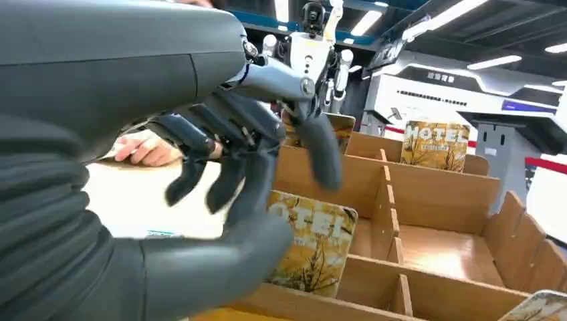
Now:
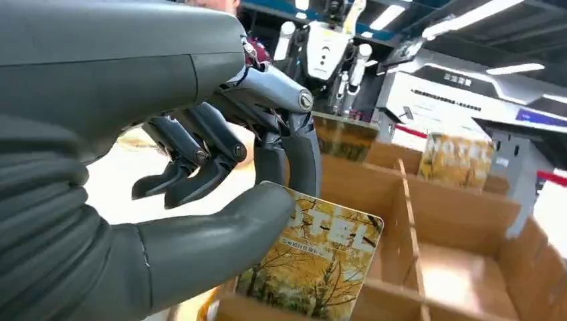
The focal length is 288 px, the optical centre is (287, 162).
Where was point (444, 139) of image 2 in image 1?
[421, 126]
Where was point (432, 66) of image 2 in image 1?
[415, 66]
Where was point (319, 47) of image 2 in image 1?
[302, 56]
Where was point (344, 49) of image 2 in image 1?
[326, 57]
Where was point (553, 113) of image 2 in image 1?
[536, 102]
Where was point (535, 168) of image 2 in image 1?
[523, 154]
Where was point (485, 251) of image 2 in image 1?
[472, 230]
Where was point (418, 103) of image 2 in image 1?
[405, 104]
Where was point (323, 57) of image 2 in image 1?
[307, 65]
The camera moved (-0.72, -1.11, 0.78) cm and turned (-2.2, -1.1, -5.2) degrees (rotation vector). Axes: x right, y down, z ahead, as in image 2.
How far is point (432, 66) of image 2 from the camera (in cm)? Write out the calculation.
In image 1: (415, 66)
Lens distortion: small
Without the rotation = (415, 66) rotated by (2.2, 1.1, 5.2) degrees = (432, 65)
Shift in y = 65 - 66 = -1 px, too small to triangulate
Depth by eye: about 544.8 cm
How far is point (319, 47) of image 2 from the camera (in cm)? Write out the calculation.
In image 1: (302, 56)
Lens distortion: small
Without the rotation = (302, 56) rotated by (2.2, 1.1, 5.2) degrees = (318, 45)
Shift in y = 45 - 47 = -2 px, too small to triangulate
Depth by eye: about 188.0 cm
